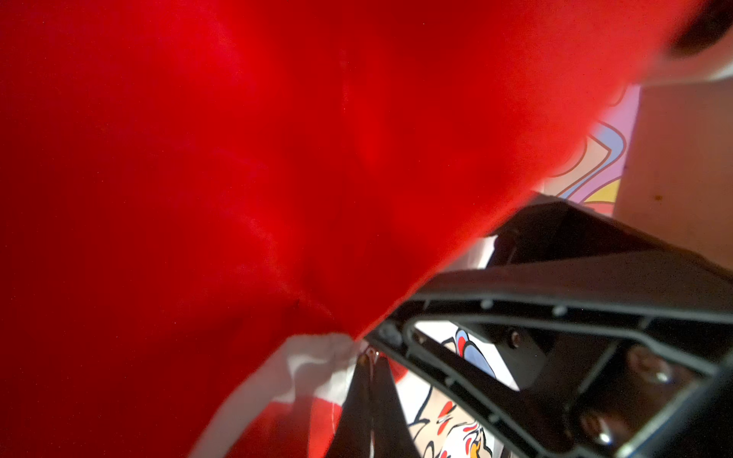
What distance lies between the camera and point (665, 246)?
77 millimetres

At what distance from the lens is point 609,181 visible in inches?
18.66

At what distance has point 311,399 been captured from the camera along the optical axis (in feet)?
0.316

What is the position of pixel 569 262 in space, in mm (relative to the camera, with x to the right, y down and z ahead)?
(58, 10, 73)

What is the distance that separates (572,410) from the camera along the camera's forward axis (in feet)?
0.258

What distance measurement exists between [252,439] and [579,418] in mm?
102

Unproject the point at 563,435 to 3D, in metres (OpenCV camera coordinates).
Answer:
(0.061, 0.061, 0.079)

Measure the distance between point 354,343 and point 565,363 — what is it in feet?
0.236

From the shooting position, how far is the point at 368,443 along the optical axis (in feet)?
0.200

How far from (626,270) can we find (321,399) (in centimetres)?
10.5

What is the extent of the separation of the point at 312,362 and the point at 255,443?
0.027 metres

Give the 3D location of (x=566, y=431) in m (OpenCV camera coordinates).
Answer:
(0.061, 0.059, 0.078)

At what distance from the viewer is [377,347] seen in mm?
98

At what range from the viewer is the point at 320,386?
0.320 feet

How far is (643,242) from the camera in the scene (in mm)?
83

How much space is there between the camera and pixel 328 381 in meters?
0.099
